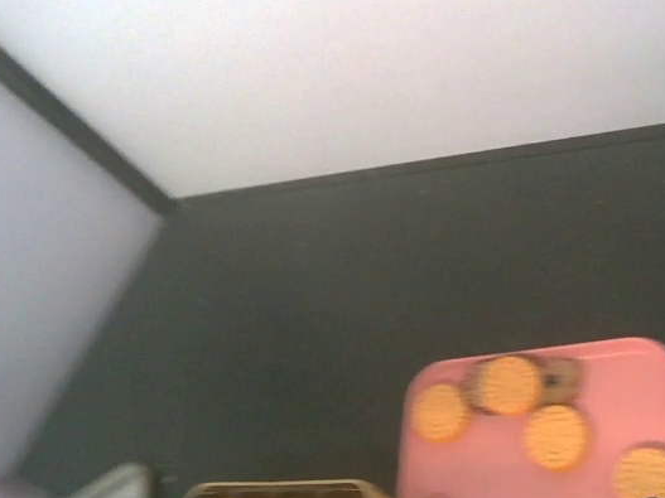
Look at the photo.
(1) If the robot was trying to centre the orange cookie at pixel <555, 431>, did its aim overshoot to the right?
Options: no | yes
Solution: no
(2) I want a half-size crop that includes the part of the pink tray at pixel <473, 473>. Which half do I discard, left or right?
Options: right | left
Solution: left
